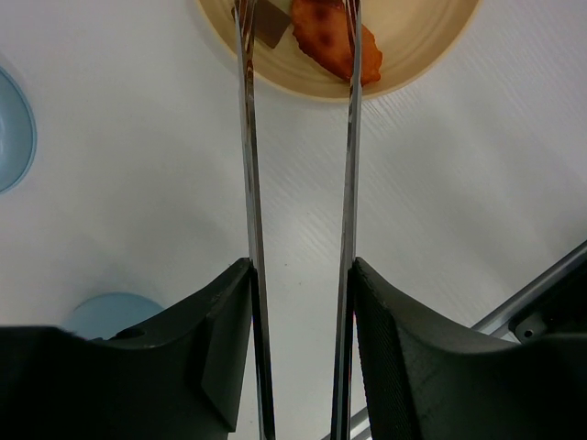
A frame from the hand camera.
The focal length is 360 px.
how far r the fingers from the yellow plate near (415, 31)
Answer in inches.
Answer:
That's about 8in.
